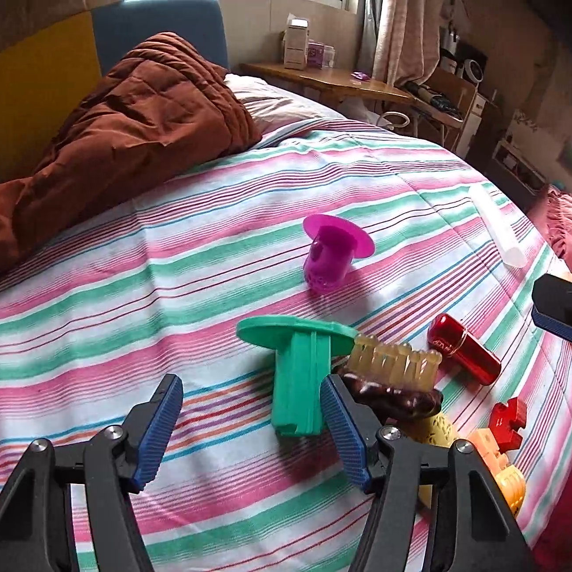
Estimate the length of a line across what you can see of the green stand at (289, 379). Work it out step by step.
Actual size ≈ 5.9 cm
Edges: (281, 435), (298, 318)
Size in pixels = √((298 − 281)² + (435 − 318)²) = 118 px
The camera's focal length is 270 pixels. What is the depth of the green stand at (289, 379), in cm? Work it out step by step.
Depth = focal length × actual size / size in pixels = 270 × 5.9 / 118 = 13.5 cm
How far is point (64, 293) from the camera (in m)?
0.181
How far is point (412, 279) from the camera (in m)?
0.200
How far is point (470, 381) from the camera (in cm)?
15.1
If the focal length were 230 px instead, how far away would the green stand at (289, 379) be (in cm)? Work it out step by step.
Depth = focal length × actual size / size in pixels = 230 × 5.9 / 118 = 11.5 cm
